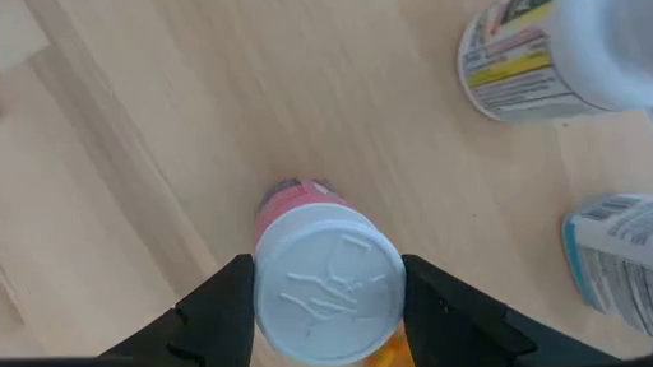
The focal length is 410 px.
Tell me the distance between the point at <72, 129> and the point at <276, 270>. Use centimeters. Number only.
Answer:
27.0
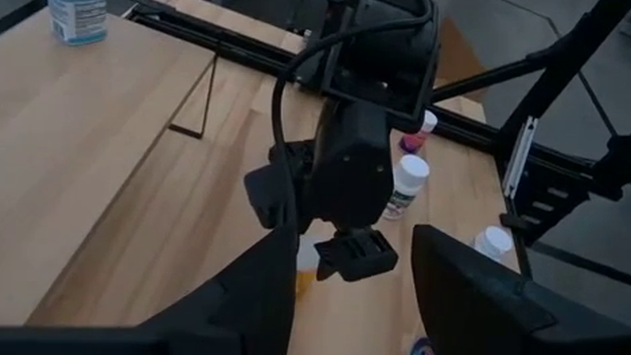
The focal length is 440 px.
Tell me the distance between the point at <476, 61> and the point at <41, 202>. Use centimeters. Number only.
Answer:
176.7
